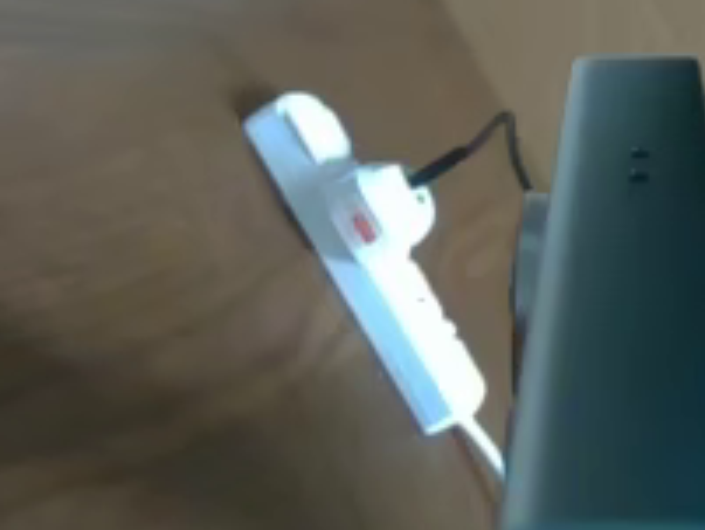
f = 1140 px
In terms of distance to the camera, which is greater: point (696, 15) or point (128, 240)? point (696, 15)
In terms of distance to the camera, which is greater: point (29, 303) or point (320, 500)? point (320, 500)
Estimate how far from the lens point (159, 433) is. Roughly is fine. around 50 cm
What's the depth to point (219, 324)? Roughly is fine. around 57 cm
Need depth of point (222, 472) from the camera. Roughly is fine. around 52 cm
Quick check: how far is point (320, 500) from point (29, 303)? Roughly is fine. around 16 cm
